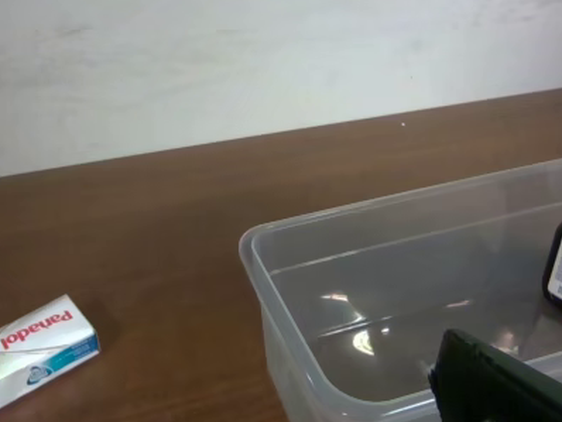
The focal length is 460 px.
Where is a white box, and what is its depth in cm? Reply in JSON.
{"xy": [48, 342], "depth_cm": 29.9}
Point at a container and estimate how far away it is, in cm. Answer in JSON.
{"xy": [387, 270], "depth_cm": 30.1}
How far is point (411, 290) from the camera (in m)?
0.31
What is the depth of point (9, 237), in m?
0.47
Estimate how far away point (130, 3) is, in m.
0.54
